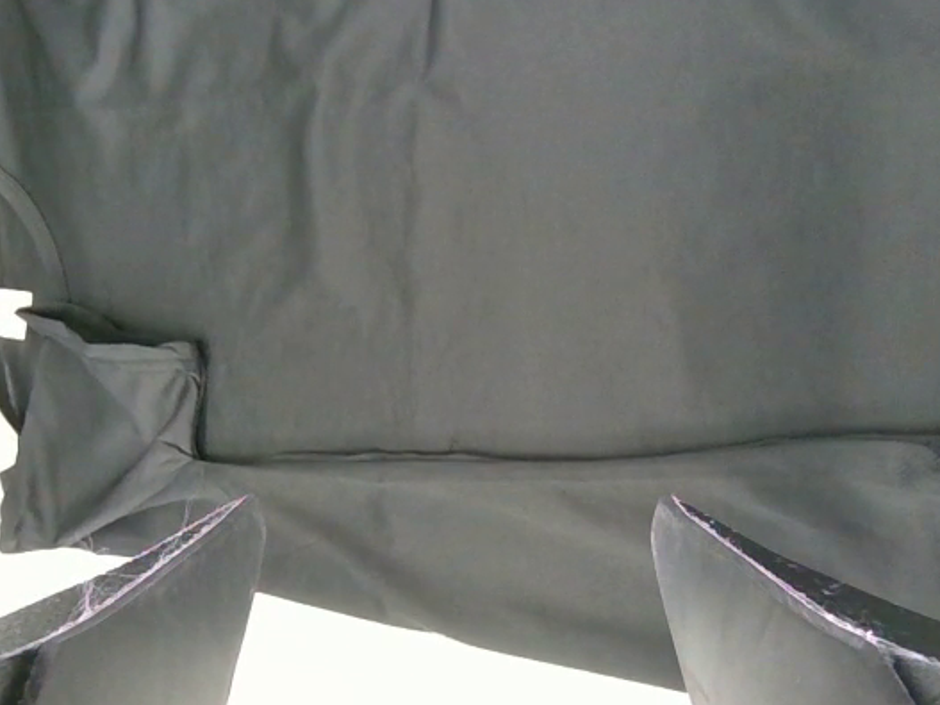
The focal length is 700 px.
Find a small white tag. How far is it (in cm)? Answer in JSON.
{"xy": [6, 325], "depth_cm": 46.2}
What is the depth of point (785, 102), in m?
0.246
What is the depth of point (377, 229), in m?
0.326
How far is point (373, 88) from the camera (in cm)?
31.5
